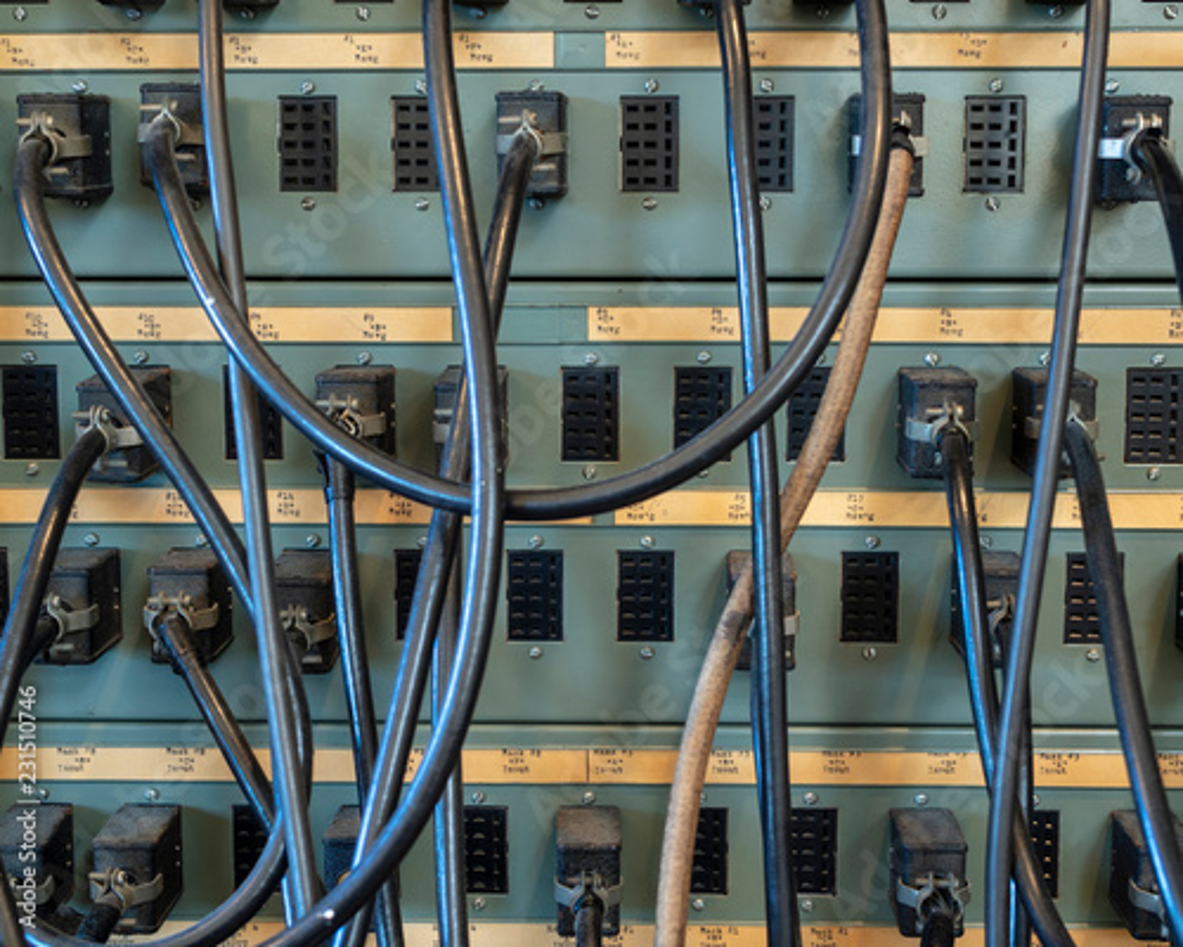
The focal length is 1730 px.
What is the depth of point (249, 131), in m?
0.819
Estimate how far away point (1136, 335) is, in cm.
82.1
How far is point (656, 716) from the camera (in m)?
0.847
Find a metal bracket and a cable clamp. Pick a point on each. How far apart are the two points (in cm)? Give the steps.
Metal bracket: at (124, 888), depth: about 82.7 cm
Cable clamp: at (180, 609), depth: about 81.8 cm
Offset across the image: about 13.7 cm
Depth offset = 82.7 - 81.8 = 0.9 cm
Straight-line distance = sqrt(offset across the image^2 + depth offset^2) = sqrt(13.7^2 + 0.9^2) = 13.7 cm
